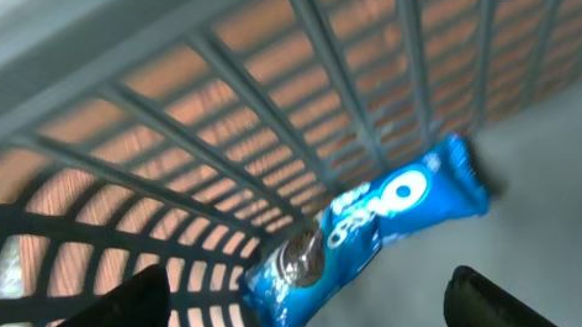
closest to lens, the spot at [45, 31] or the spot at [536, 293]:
spot at [45, 31]
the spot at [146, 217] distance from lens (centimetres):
21.2
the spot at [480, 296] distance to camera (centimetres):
7.8
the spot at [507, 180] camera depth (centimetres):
28.4
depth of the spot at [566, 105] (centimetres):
28.2
